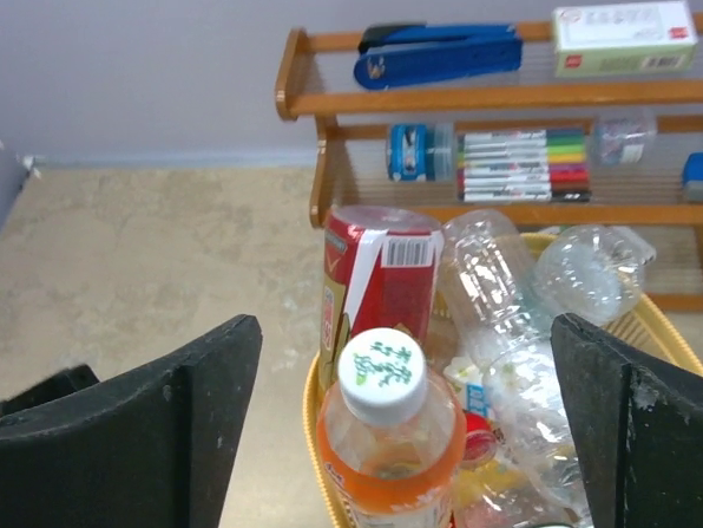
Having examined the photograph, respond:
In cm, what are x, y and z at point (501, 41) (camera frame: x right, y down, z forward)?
(13.5, -19.8, 44.3)

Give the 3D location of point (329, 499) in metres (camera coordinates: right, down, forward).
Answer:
(-0.013, 0.146, 0.318)

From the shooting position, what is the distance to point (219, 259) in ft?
2.597

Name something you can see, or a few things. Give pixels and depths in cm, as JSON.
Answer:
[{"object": "white box", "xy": [623, 37], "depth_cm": 40.4}, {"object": "red-and-gold bottle", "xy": [379, 274], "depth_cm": 29.0}, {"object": "blue stapler", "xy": [438, 54], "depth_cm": 45.8}]

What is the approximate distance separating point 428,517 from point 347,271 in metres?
0.140

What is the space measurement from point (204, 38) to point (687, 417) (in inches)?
28.14

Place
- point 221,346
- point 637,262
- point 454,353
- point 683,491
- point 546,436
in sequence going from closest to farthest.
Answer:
point 683,491 → point 221,346 → point 546,436 → point 637,262 → point 454,353

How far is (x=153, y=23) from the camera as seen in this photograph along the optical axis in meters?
0.668

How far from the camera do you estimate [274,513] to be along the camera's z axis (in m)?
0.605

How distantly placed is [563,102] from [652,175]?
18.6 cm

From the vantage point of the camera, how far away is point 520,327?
0.973 ft

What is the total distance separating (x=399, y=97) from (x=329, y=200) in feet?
0.566

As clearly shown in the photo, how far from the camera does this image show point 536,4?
541mm

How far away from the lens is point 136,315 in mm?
777

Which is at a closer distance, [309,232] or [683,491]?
[683,491]

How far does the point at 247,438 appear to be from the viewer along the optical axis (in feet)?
2.144

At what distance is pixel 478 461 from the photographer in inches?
13.17

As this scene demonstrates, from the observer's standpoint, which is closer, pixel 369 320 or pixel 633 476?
pixel 633 476
